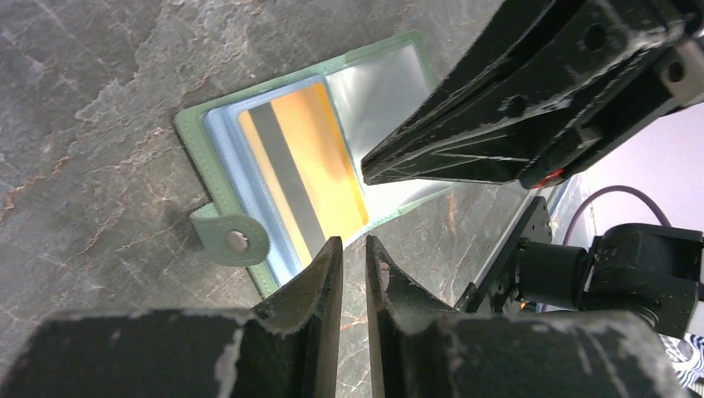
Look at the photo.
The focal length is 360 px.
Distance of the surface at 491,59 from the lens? Approximately 5.6 inches.
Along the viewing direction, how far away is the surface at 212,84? About 6.4 inches from the camera.
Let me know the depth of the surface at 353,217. It's 8.3 inches away.
